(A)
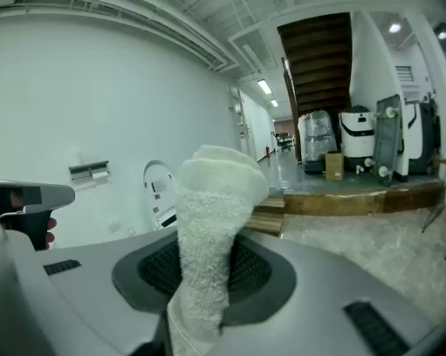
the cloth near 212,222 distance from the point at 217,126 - 2.27 m.
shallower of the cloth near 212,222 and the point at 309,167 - The cloth near 212,222.
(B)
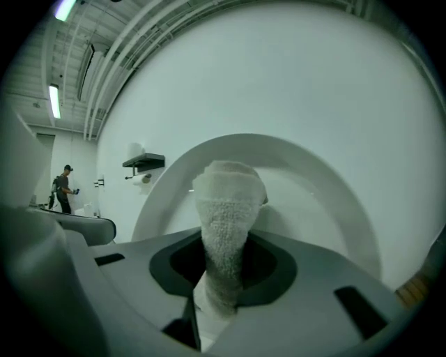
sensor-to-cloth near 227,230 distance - 0.06 m.
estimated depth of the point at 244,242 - 0.07 m.
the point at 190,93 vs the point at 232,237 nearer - The point at 232,237.
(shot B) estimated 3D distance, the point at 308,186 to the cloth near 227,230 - 0.12 m.
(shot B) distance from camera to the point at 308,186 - 0.12 m.
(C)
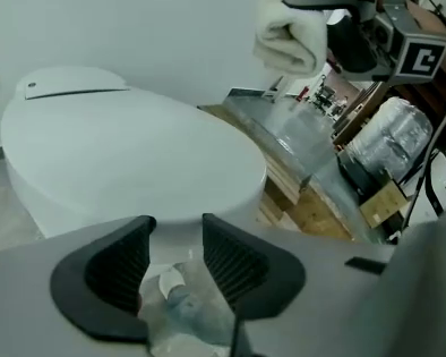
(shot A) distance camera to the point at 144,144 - 1.08 m.
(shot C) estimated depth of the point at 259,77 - 1.64 m.
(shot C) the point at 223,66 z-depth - 1.07 m.
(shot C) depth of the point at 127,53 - 0.51 m.
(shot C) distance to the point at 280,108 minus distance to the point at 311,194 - 0.95 m.
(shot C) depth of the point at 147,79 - 0.71 m.
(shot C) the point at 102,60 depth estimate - 0.45 m.
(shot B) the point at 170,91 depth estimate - 0.43 m.
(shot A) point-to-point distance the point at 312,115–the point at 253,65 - 1.54 m.
